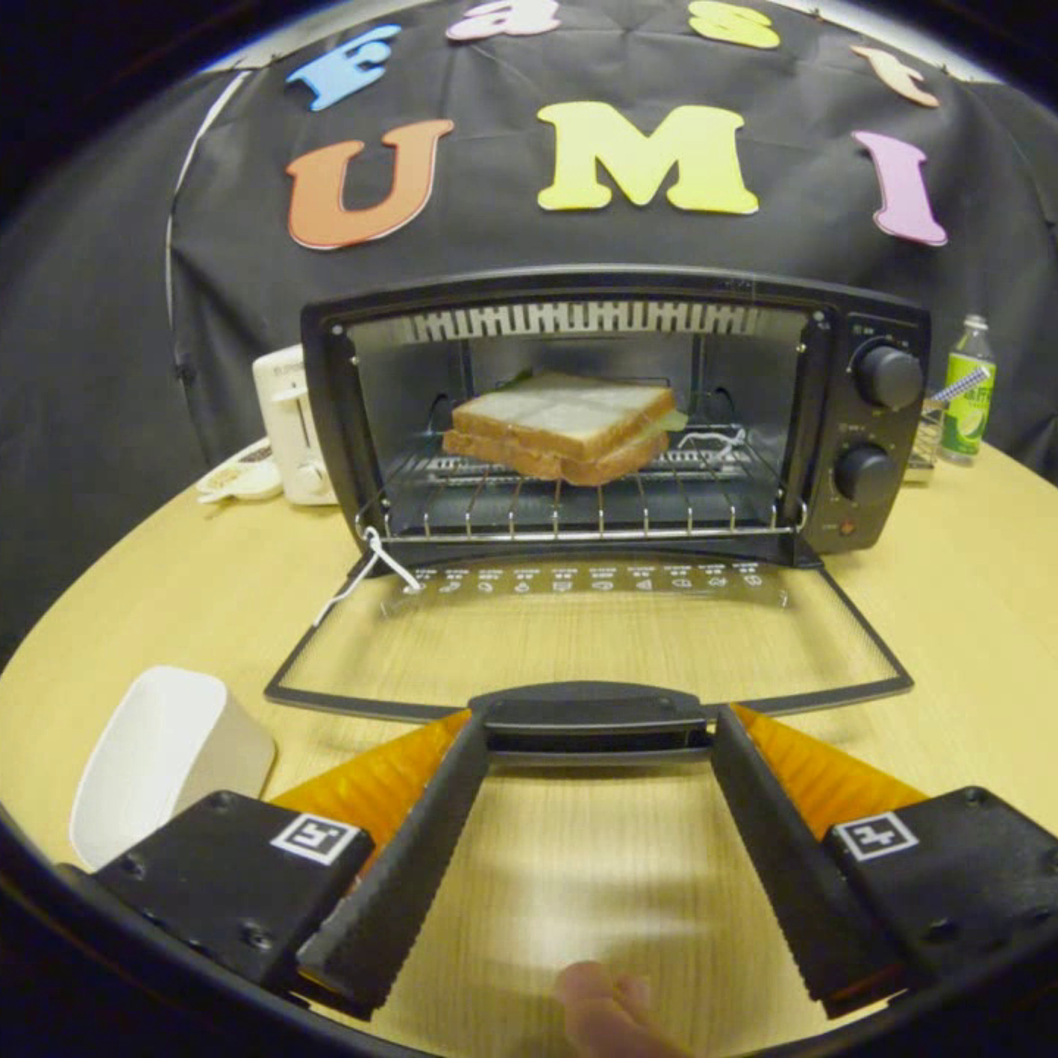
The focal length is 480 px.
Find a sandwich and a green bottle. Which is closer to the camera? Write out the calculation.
Sandwich: pixel (560, 428), depth ~ 23.8 cm
Green bottle: pixel (974, 401), depth ~ 38.1 cm
Depths: 23.8 < 38.1
Closer to the camera: sandwich
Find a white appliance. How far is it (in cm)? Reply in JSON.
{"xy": [293, 428], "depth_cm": 31.0}
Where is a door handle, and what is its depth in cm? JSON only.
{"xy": [589, 720], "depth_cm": 14.7}
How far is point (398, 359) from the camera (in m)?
0.250
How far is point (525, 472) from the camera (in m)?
0.253
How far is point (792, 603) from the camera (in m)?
0.247
